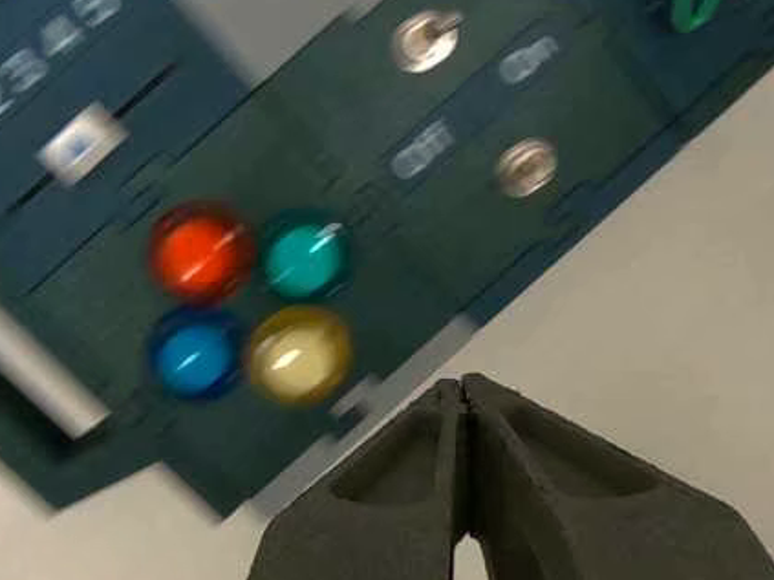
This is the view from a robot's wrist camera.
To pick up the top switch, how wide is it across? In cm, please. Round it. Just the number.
2
